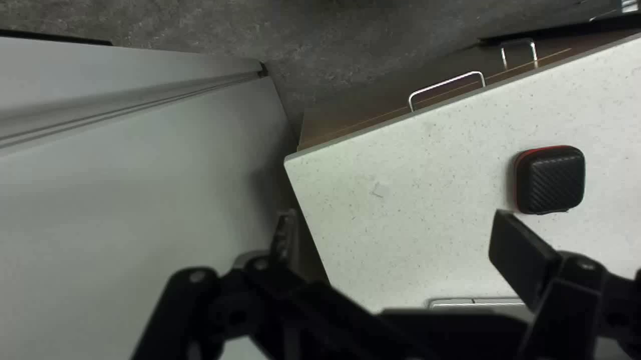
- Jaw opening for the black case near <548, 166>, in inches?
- Around 2.9 inches across.
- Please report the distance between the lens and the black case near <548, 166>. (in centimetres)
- 39.8 centimetres, roughly.
